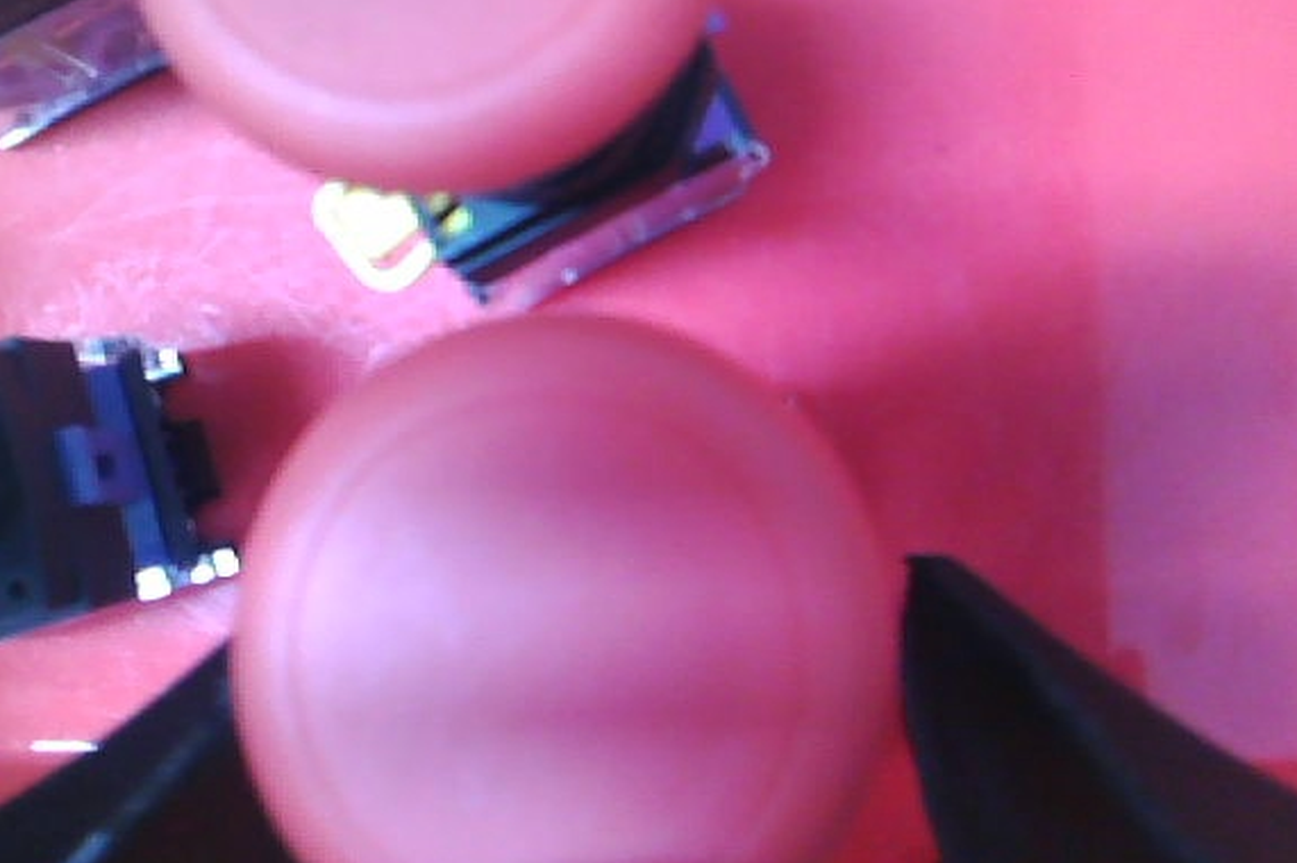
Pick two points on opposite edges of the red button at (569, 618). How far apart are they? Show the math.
Actual span ≈ 3.9 cm
Endpoints: (237, 618), (898, 618)
Apparent span = 898 - 237 = 661 px
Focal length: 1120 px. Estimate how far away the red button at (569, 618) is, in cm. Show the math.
Distance = focal length × actual span / apparent span = 1120 × 3.9 / 661 = 6.6 cm
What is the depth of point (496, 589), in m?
0.062
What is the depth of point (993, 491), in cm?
13.6
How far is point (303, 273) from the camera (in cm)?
14.4
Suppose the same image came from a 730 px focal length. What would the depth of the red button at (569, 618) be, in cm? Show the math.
Distance = focal length × actual span / apparent span = 730 × 3.9 / 661 = 4.3 cm
